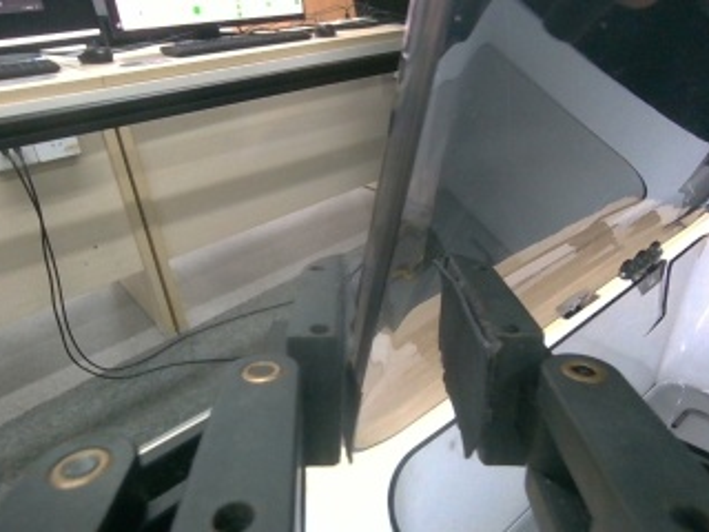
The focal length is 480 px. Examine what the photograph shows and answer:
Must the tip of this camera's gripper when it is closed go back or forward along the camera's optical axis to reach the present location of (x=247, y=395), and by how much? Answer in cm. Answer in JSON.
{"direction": "back", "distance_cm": 4.8}

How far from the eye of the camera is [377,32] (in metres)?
1.518

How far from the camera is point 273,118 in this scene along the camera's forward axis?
54.06 inches

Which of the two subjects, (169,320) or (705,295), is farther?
(169,320)

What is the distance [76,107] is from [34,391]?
888 mm

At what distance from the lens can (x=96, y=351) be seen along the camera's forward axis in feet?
4.529

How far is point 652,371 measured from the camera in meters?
0.264

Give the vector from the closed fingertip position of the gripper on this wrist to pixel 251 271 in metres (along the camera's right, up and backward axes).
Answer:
(-0.376, -0.012, -1.599)

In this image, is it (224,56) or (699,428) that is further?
(224,56)

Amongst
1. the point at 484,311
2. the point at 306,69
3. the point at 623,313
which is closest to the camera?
the point at 484,311

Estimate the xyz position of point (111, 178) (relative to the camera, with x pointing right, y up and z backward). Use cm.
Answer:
(-58.2, 21.0, -114.2)

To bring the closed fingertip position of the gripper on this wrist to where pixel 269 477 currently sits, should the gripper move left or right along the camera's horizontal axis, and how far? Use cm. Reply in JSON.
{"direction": "left", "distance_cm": 1.8}

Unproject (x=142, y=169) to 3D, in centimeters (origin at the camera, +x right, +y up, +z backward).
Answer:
(-52.9, 24.1, -119.2)

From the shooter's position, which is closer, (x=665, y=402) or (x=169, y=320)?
(x=665, y=402)

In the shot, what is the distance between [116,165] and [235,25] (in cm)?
63.6

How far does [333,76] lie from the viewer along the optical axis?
1005 mm

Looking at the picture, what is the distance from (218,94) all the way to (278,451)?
90.3 cm

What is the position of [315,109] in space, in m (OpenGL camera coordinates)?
(-0.117, 0.471, -1.450)

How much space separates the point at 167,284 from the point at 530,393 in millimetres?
1398

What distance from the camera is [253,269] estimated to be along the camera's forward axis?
5.645 feet

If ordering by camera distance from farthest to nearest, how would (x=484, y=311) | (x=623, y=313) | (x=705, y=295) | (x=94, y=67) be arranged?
(x=94, y=67)
(x=705, y=295)
(x=623, y=313)
(x=484, y=311)

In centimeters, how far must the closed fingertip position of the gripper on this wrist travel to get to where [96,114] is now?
79.4

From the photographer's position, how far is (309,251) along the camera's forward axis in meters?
1.811

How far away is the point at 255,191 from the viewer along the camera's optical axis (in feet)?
4.682

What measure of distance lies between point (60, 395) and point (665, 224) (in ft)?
4.653

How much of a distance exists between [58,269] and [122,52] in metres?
0.640

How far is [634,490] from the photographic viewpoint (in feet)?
0.163
